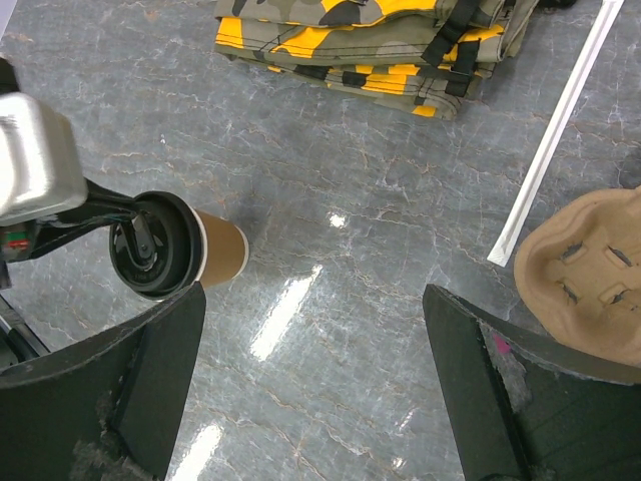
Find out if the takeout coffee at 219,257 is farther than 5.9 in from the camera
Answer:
Yes.
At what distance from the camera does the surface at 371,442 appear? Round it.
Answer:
14 in.
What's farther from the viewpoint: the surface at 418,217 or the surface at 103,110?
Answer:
The surface at 103,110.
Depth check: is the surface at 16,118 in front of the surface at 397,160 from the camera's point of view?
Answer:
Yes.
